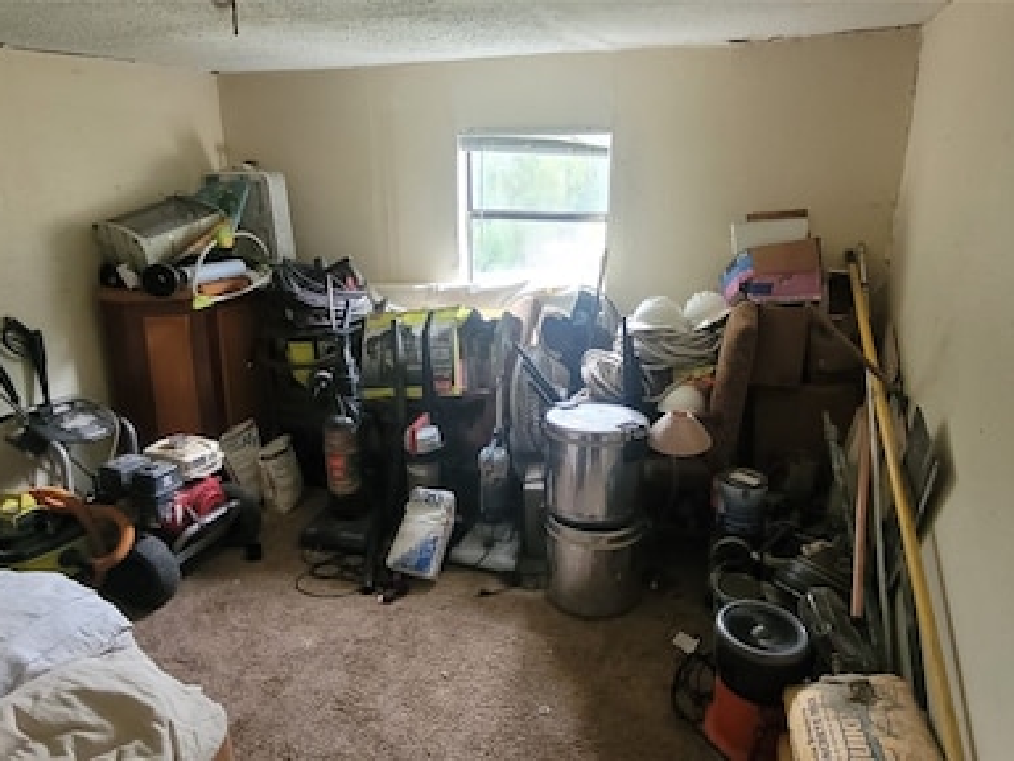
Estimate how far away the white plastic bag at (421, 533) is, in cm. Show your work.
Opposite edges: (439, 488), (409, 576)
Real size ≈ 36.4 cm
Size in the image = sqrt((439 - 409)^2 + (576 - 488)^2) = 93 px
Focal length ≈ 720 px
Distance from the camera = focal length * real size / size in the image = 720 * 36.4 / 93 = 281.8 cm
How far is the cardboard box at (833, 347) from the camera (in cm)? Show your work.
Opposite edges: (814, 310), (814, 375)
Real size ≈ 24.3 cm
Size in the image = 375 - 310 = 65 px
Distance from the camera = focal length * real size / size in the image = 720 * 24.3 / 65 = 269.2 cm
